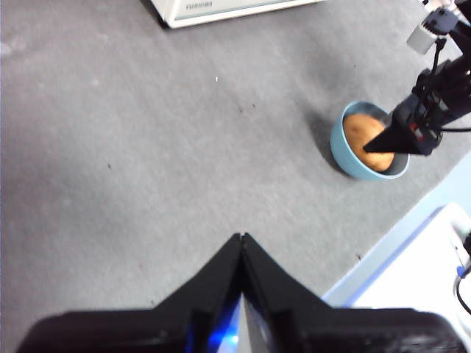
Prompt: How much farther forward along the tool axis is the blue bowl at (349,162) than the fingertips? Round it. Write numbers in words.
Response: Thirty-three centimetres.

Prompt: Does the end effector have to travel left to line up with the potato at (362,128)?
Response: No.

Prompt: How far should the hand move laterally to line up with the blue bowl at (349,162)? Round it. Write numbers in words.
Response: Fifteen centimetres right.

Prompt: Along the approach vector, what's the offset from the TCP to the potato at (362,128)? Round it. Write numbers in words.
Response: Thirty-seven centimetres.

